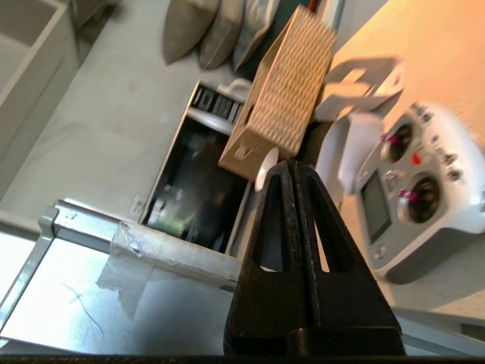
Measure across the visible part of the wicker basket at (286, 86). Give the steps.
True size ≈ 46.6 cm
Edge pixels: (248, 179), (316, 18)
Size in pixels = sqrt((316 - 248)^2 + (179 - 18)^2) = 175 px
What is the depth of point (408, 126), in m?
0.36
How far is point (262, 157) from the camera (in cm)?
80.6
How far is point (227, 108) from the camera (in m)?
1.05
